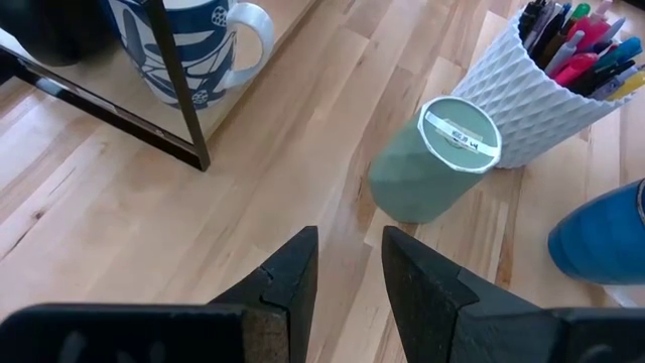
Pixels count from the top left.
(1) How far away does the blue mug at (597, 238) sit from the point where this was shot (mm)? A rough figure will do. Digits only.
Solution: 280
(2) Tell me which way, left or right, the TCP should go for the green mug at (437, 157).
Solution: right
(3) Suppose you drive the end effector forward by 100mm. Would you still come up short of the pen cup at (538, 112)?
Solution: yes
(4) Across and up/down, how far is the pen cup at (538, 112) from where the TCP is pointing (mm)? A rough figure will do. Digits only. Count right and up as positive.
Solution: (175, 18)
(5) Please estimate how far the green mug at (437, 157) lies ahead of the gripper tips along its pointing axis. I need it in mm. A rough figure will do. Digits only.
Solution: 133
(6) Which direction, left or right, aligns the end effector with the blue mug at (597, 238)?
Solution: right
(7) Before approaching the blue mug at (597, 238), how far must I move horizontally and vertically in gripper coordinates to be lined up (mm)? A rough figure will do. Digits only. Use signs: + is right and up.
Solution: (225, -84)
